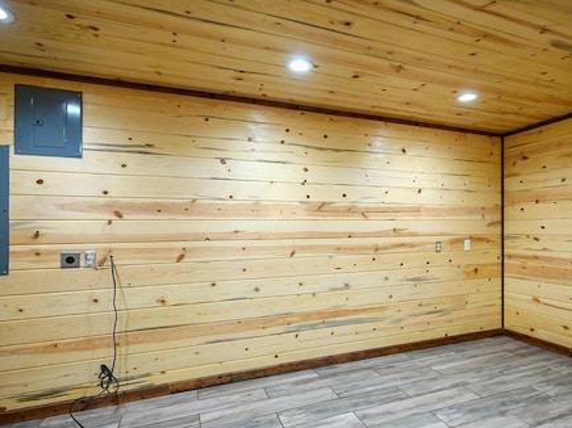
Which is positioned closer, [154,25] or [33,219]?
[154,25]

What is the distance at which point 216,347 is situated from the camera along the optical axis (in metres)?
2.92

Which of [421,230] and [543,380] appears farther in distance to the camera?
[421,230]

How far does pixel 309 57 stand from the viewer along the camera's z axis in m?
2.31

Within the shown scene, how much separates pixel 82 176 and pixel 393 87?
8.15 feet

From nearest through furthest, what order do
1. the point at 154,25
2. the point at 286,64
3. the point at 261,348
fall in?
the point at 154,25, the point at 286,64, the point at 261,348

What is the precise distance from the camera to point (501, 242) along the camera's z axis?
3923 millimetres

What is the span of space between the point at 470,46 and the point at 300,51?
1.06 metres

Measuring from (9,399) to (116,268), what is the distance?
3.58 feet

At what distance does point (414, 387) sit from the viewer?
2677 mm

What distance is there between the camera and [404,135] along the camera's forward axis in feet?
11.6

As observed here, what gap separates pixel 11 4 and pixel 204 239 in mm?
1775

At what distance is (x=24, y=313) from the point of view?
255 centimetres

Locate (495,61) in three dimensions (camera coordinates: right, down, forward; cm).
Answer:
(142, -103, 223)

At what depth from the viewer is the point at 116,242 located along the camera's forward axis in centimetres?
274

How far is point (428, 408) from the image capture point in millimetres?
2359

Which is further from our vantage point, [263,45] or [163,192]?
[163,192]

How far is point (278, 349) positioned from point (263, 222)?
1161mm

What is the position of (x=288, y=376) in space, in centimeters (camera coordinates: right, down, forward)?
(4, 146, 302)

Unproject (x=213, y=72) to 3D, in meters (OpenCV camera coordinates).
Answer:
(-0.51, -1.02, 2.60)

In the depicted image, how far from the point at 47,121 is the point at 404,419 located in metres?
3.27

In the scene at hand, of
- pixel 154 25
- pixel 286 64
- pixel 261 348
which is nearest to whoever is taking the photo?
pixel 154 25

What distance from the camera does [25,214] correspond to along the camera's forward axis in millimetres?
2580
